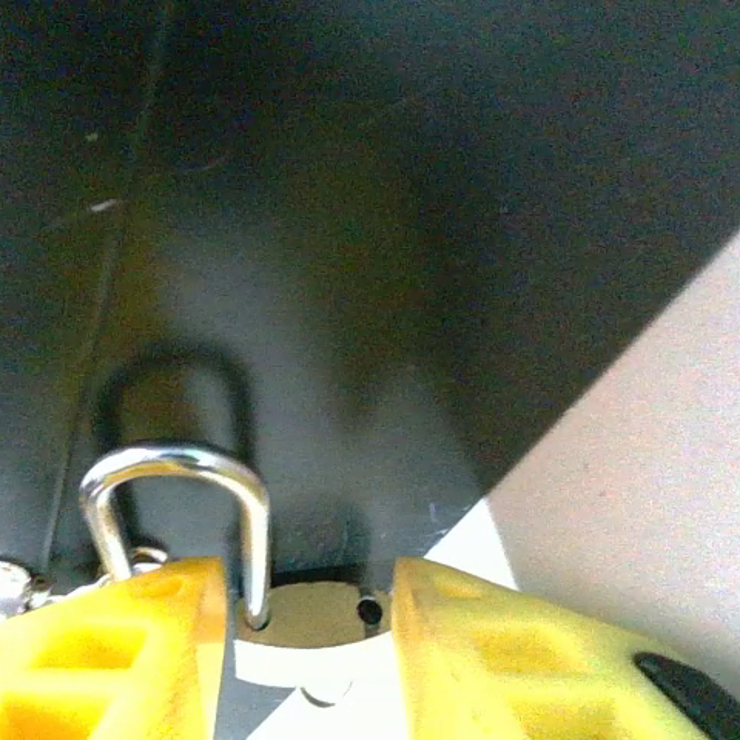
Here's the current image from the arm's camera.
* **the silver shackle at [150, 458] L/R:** left
